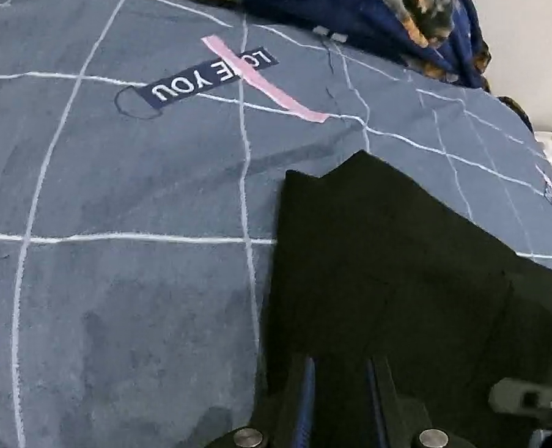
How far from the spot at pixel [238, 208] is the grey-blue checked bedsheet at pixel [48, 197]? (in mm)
about 115 millimeters
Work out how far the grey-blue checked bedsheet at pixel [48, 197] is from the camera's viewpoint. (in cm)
about 18.0 centimeters
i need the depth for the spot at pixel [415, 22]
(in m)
about 0.418 meters
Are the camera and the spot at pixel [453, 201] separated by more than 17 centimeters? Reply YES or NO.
YES
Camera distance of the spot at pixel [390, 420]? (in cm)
about 7.8 centimeters
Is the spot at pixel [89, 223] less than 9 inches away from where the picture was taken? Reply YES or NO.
YES
